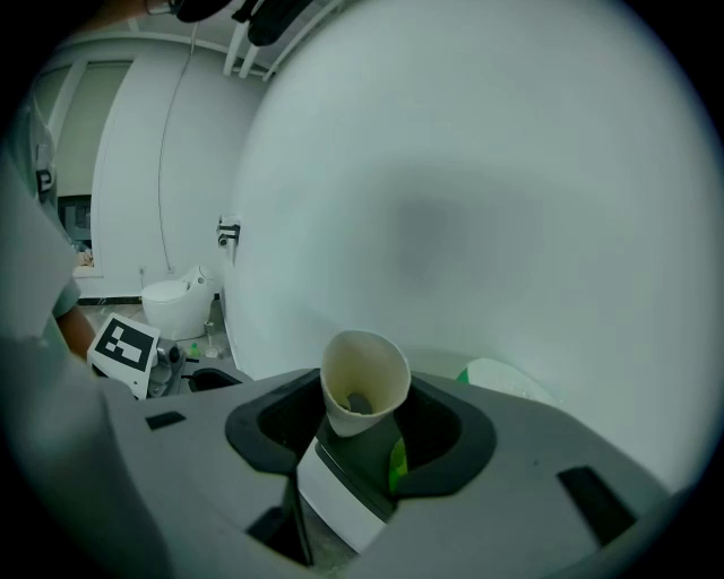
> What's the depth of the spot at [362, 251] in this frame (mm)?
199
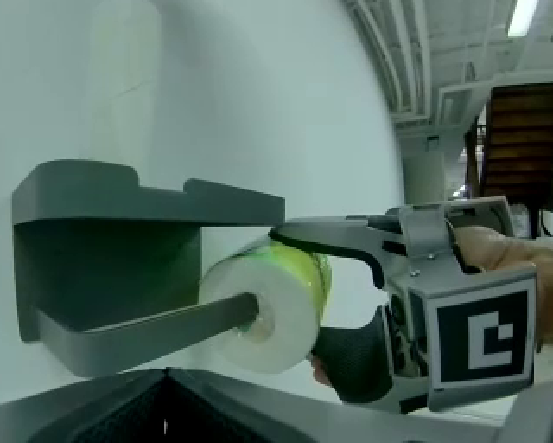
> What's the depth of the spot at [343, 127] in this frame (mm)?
754
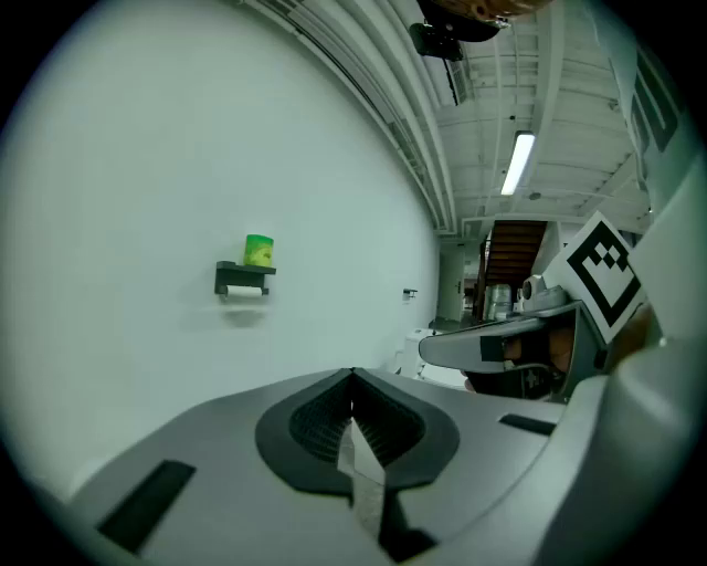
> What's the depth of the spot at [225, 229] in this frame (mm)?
454
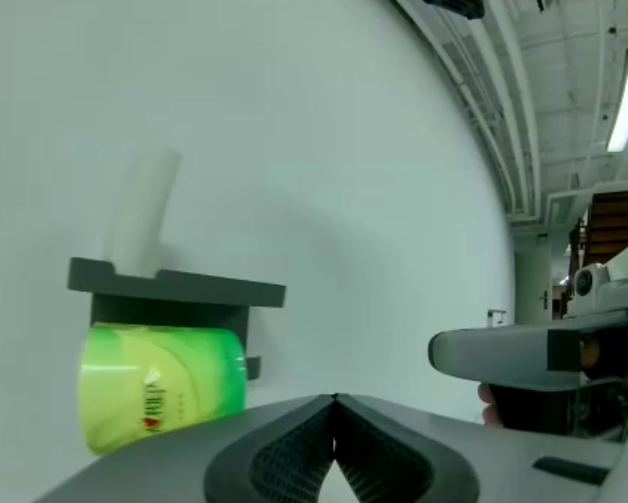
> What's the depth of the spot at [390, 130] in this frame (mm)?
555
